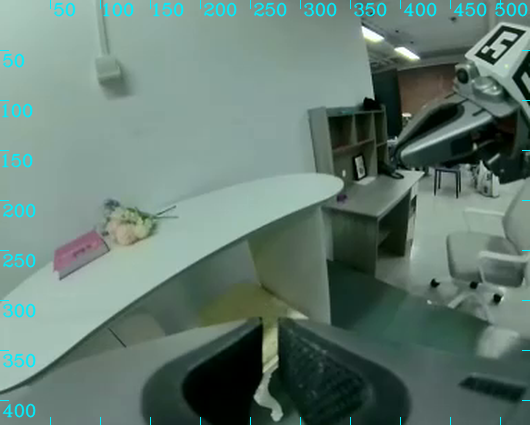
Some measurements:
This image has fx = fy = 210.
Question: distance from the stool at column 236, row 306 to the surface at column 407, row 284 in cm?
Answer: 134.5 cm.

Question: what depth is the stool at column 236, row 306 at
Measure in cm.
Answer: 75.5 cm.

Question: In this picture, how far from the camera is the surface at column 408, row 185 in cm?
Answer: 138.8 cm.

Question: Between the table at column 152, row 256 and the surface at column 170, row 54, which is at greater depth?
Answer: The surface at column 170, row 54.

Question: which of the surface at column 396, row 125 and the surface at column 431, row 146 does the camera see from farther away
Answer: The surface at column 396, row 125.

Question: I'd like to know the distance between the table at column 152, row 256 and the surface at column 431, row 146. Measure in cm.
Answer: 54.6 cm.

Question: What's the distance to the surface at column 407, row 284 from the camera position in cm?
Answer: 134.9 cm.

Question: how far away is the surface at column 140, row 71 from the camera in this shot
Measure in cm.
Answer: 68.5 cm.

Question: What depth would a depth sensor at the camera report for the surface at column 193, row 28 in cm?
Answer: 74.8 cm.

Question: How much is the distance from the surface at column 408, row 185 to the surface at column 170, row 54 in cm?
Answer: 169.9 cm.

